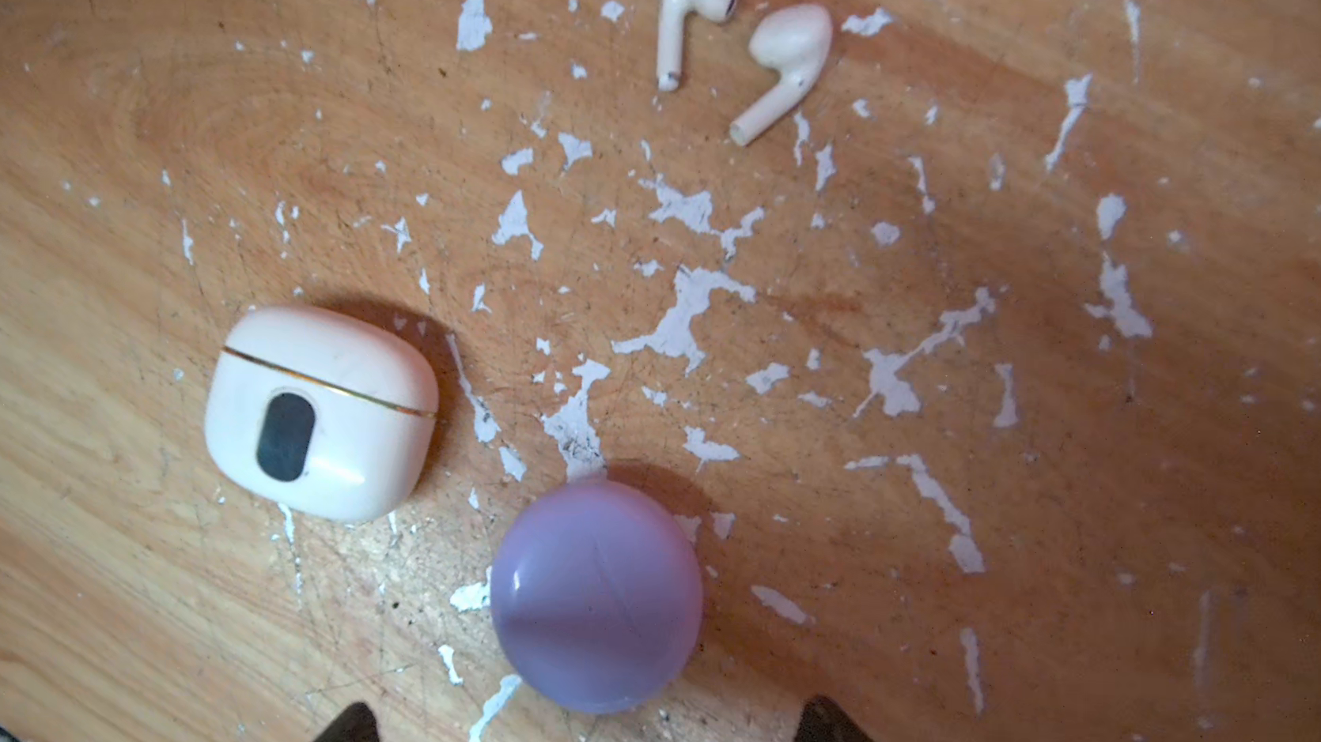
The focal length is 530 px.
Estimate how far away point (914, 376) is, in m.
0.13
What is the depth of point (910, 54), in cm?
13.3
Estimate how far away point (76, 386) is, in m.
0.15
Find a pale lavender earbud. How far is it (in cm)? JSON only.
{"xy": [791, 41], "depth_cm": 12.4}
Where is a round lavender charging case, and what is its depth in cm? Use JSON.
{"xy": [596, 565], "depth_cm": 11.9}
